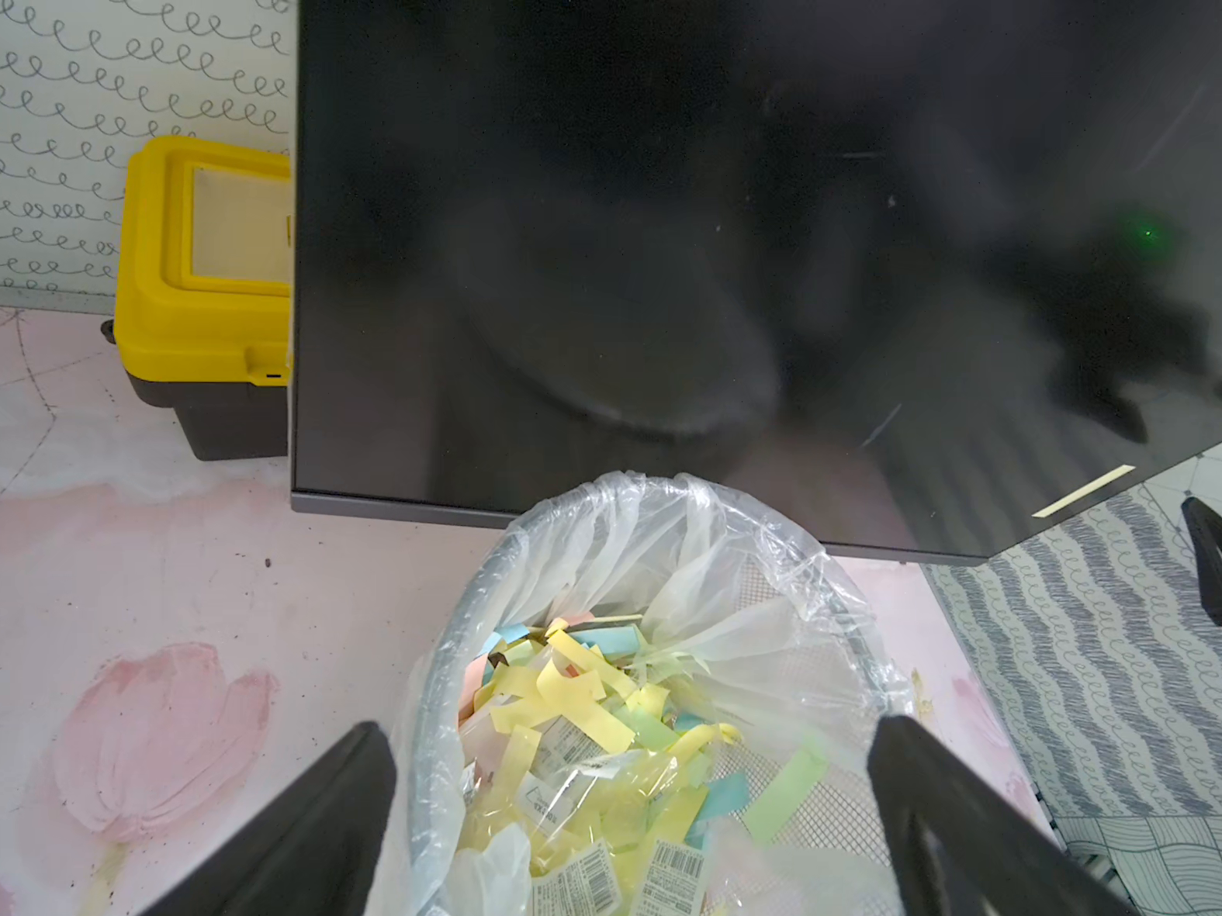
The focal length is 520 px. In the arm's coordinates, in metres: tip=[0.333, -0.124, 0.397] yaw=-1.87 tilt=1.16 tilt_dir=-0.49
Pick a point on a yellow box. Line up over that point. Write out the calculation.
Yellow box: pixel (205, 266)
Spot straight below the gripper: (421, 846)
Error right in the picture ≈ -0.208 m
Error up in the picture ≈ 0.265 m
Picture right, in the arm's axes = (cos(yaw), sin(yaw)) = (cos(-1.87), sin(-1.87)) = (-0.295, -0.956)
Picture up, in the arm's axes = (-sin(yaw), cos(yaw)) = (0.956, -0.295)
Move = error right × picture right + error up × picture up = -0.208 × (-0.295, -0.956) + 0.265 × (0.956, -0.295) = (0.315, 0.121) m
Goal = tip + move = (0.333, -0.124) + (0.315, 0.121) = (0.648, -0.003) m
Length of the move = √(0.315² + 0.121²) = 0.337 m
Lined up already (within 0.02 m)? 0.337 ≥ 0.02, so no
